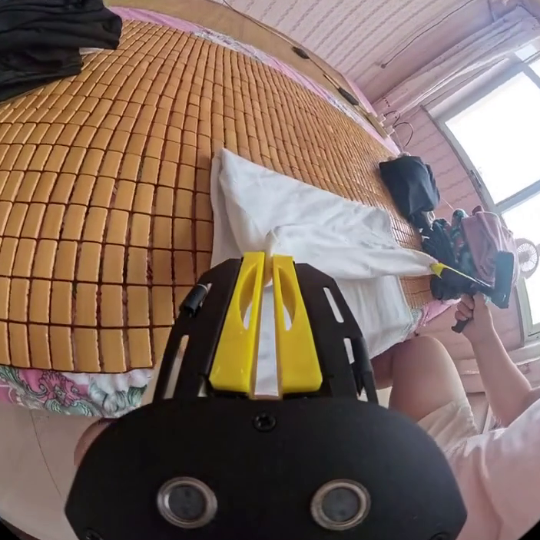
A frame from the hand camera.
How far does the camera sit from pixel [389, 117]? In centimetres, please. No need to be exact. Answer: Pixel [389, 117] lies at roughly 165 cm from the camera.
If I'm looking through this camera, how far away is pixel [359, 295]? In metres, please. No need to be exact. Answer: Pixel [359, 295] is at a depth of 0.41 m.
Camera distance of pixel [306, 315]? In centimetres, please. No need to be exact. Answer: Pixel [306, 315] is at a depth of 8 cm.
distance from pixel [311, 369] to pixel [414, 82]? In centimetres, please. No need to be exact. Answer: Pixel [311, 369] and pixel [414, 82] are 265 cm apart.
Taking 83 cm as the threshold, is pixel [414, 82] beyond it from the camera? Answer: yes
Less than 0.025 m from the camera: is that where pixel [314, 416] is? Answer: no
